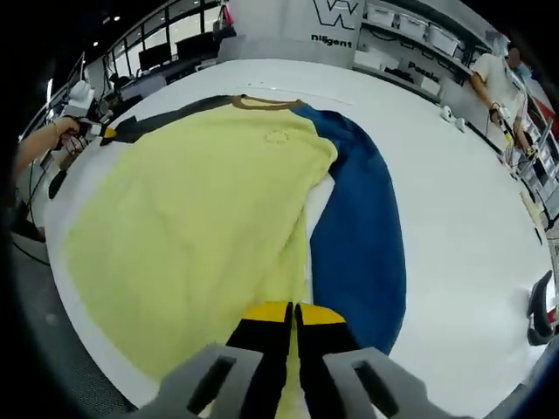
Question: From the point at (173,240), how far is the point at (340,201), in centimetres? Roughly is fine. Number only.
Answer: 15

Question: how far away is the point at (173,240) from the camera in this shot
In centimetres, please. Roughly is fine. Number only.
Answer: 14

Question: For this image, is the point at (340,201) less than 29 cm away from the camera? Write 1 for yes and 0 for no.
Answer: 1

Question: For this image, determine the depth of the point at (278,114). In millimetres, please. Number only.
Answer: 257

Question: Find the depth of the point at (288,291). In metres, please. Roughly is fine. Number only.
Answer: 0.12

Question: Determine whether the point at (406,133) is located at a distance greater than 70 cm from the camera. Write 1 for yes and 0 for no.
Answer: 0

